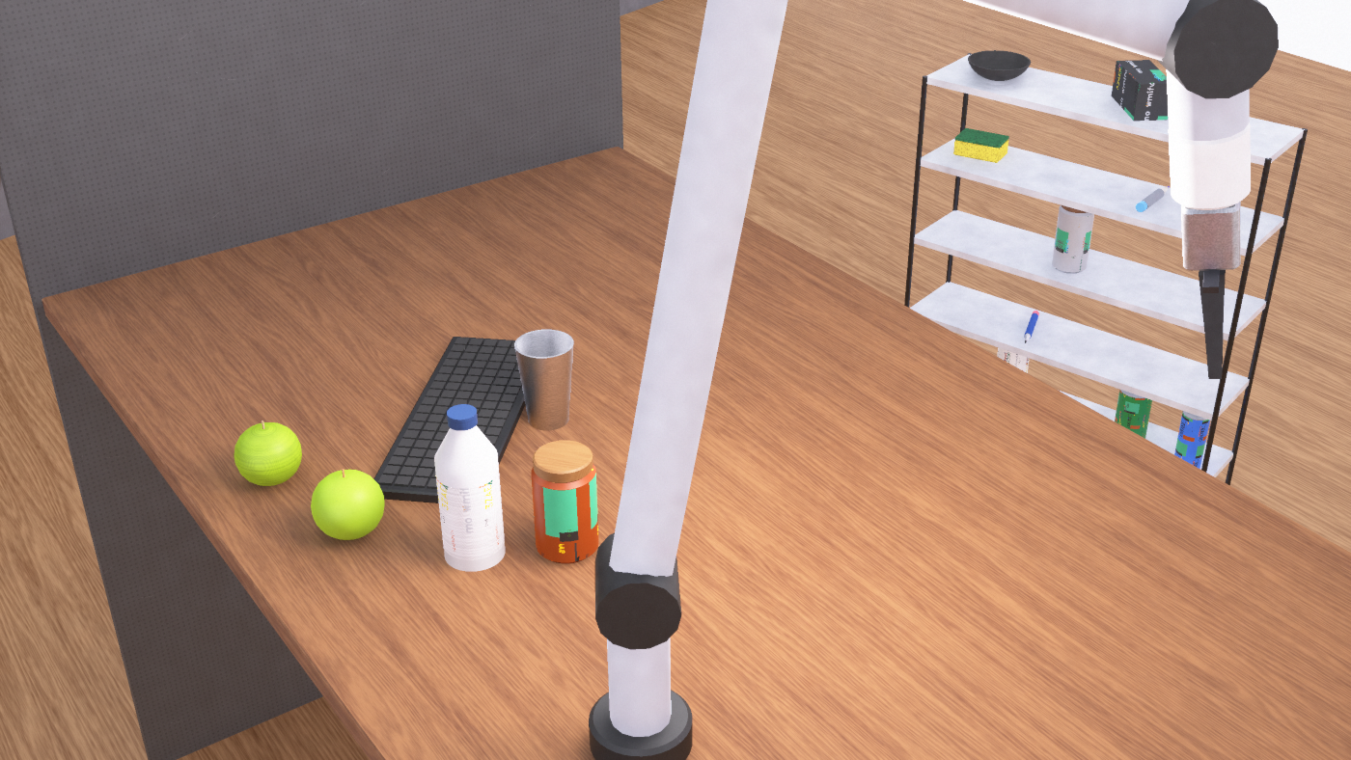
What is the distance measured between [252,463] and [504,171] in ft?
3.078

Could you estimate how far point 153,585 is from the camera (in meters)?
2.429

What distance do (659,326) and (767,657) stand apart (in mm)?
467

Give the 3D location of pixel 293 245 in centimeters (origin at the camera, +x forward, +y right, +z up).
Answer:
(226.8, -57.4, 20.3)

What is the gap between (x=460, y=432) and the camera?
151.5 cm

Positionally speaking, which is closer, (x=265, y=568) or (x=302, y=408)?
(x=265, y=568)

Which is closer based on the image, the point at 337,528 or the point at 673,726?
the point at 673,726

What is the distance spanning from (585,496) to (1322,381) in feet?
8.859

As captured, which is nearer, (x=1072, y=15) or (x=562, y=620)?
(x=1072, y=15)

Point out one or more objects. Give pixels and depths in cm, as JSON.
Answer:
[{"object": "bottle", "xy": [469, 494], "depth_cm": 153.0}, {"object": "jar", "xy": [565, 502], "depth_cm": 154.3}]

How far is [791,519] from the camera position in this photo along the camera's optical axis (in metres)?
1.656

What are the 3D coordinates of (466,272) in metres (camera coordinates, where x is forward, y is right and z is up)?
(2.185, -0.303, 0.156)

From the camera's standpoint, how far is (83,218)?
2.111 metres

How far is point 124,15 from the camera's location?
202.9 cm

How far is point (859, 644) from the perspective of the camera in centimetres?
147.6

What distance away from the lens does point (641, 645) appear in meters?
1.252

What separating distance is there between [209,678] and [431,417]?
1021 mm

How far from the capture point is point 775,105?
5.337 meters
